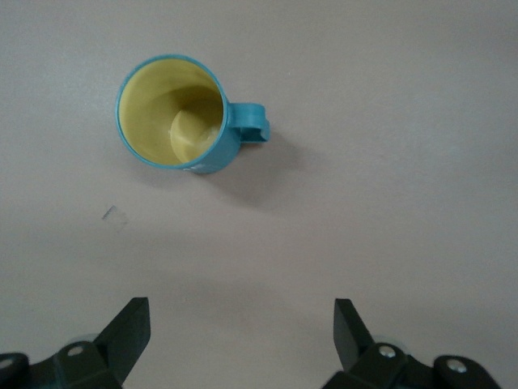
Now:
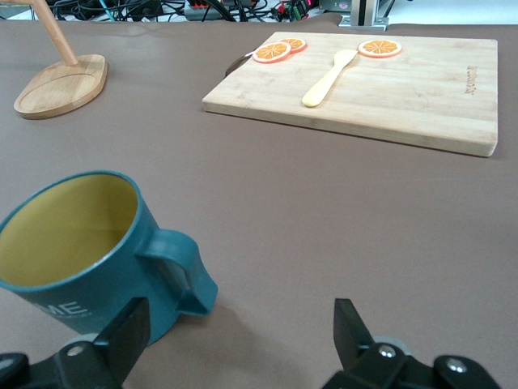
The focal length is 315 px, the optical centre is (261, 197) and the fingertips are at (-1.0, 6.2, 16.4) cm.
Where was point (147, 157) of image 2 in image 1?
out of view
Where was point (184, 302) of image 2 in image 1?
[245, 136]
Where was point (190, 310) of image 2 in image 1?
[251, 140]
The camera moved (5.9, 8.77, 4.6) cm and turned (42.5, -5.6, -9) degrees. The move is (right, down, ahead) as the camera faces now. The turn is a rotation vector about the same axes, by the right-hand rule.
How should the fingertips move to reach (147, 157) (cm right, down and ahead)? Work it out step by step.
Same point in image 1: out of view, so can't triangulate
Depth by eye: about 36.4 cm
Right of the camera = (x - centre x) * depth / focal length = (147 - 261) * 36.4 / 315 = -13.2 cm
Down from the camera = (y - centre y) * depth / focal length = (157 - 197) * 36.4 / 315 = -4.6 cm
Offset = (right, down, depth) - fingertips = (-13.2, -4.6, 36.4) - (-1.0, 6.2, 16.4) = (-12.2, -10.8, 20.0) cm
Between the fingers? no
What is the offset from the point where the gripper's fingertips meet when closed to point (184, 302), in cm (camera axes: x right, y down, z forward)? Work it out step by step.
Same point in image 1: (245, 136)
Lens distortion: small
With the camera's turn undone = (245, 136) rotated by (-42.5, 5.6, 9) degrees = (267, 390)
Disparity in y = 390 - 302 = 88 px
Pixels from centre = 390 - 197 = 193 px
Depth = (focal length * move down - pixels from centre * move ahead) / disparity = (315 * 8.77 - 193 * 4.6) / 88 = (2762.55 - 887.8) / 88 = 1874.75 / 88 = 21.3 cm
Right of the camera = (x - centre x) * depth / focal length = (184 - 261) * 21.3 / 315 = -5.2 cm
Down from the camera = (y - centre y) * depth / focal length = (302 - 197) * 21.3 / 315 = 7.1 cm
Offset = (right, down, depth) - fingertips = (-5.2, 7.1, 21.3) - (-1.0, 6.2, 16.4) = (-4.2, 0.9, 4.9) cm
Between the fingers? no
